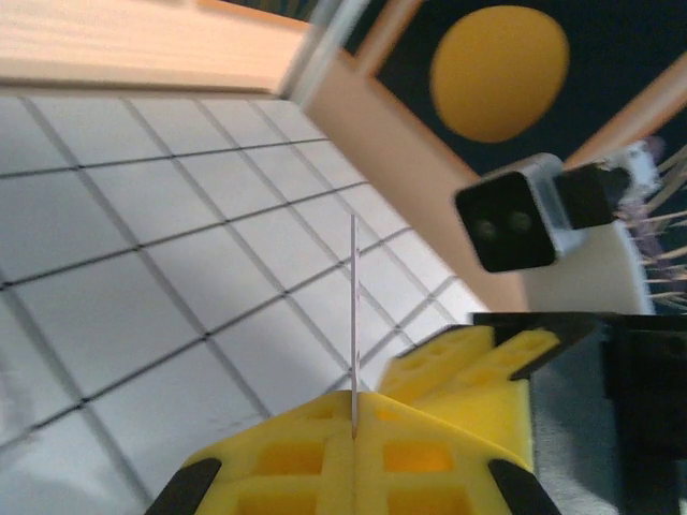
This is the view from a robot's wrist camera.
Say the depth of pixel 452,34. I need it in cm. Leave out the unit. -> 60.4
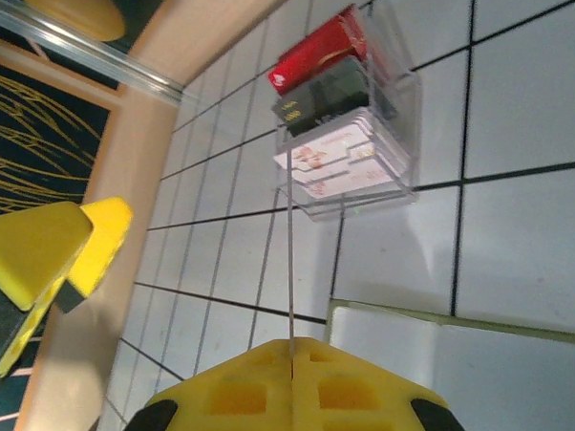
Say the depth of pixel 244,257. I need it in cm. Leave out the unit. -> 41.3
